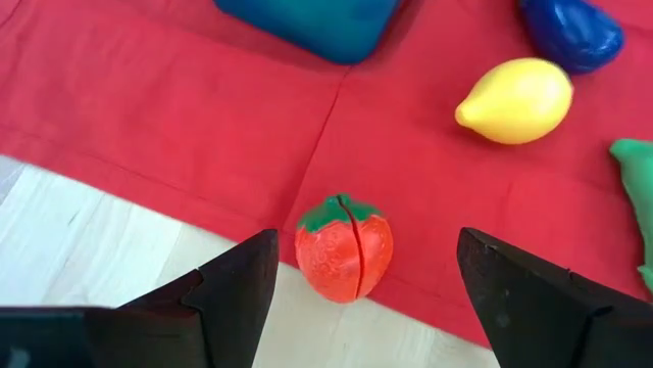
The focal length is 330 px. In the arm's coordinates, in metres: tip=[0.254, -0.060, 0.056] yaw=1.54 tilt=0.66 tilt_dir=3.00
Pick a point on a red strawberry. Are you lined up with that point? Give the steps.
Red strawberry: at (343, 246)
Spot straight below the gripper: (352, 251)
Error right in the picture ≈ -0.003 m
Error up in the picture ≈ 0.002 m
Picture right, in the arm's axes = (cos(yaw), sin(yaw)) = (cos(1.54), sin(1.54)) = (0.031, 1.000)
Picture up, in the arm's axes = (-sin(yaw), cos(yaw)) = (-1.000, 0.031)
Move = error right × picture right + error up × picture up = -0.003 × (0.031, 1.000) + 0.002 × (-1.000, 0.031) = (-0.002, -0.003) m
Goal = tip + move = (0.254, -0.060) + (-0.002, -0.003) = (0.252, -0.063) m
Length of the move = √((-0.002)² + (-0.003)²) = 0.004 m
Lined up (within 0.02 m)? 0.004 < 0.02, so yes
